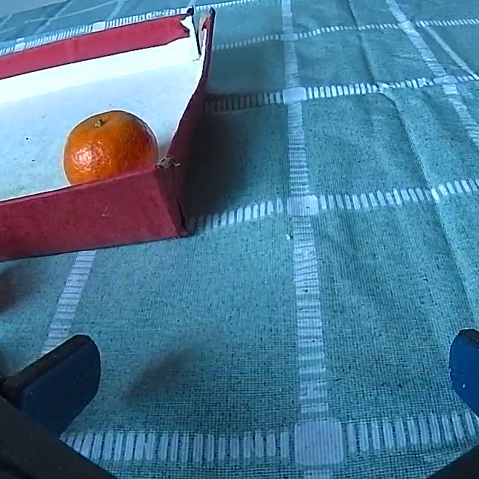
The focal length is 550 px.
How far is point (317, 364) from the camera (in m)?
0.162
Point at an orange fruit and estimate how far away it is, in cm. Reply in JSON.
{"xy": [109, 144], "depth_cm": 22.6}
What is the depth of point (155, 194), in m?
0.204
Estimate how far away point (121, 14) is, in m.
0.528
